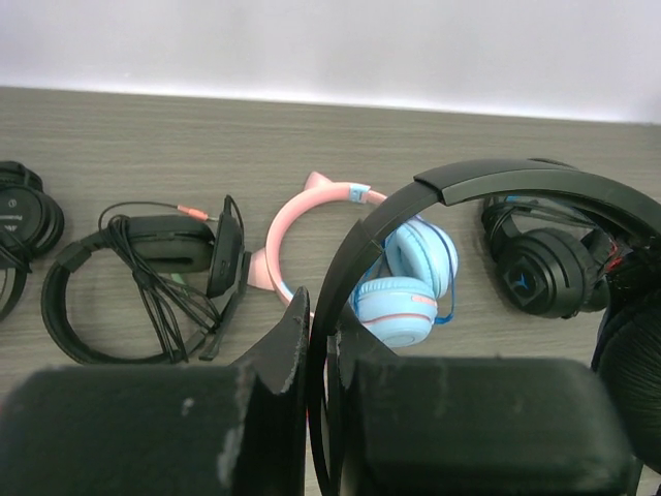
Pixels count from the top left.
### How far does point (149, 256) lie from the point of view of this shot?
Point (149, 256) has a depth from the camera of 37.4cm.

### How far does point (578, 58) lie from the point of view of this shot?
Point (578, 58) has a depth from the camera of 55.8cm.

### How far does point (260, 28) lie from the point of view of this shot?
Point (260, 28) has a depth from the camera of 47.5cm.

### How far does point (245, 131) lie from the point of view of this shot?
Point (245, 131) has a depth from the camera of 52.8cm.

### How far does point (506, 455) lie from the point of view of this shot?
Point (506, 455) has a depth from the camera of 3.0cm.

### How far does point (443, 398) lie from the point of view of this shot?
Point (443, 398) has a depth from the camera of 3.3cm.

